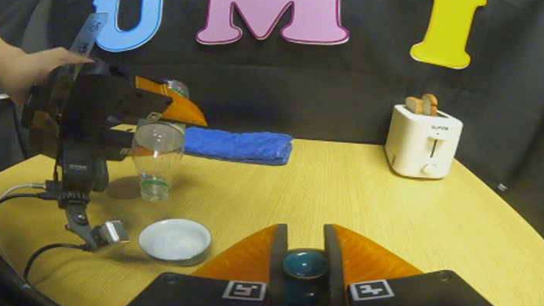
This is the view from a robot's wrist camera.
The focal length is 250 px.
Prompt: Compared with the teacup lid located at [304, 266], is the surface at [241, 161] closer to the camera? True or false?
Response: false

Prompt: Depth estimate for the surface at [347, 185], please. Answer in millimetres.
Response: 468 mm

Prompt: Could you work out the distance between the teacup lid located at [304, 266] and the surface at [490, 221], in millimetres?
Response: 411 mm

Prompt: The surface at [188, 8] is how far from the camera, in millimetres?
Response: 544 mm

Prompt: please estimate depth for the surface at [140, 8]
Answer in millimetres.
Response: 553 mm

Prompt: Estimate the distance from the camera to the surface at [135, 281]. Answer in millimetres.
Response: 219 mm

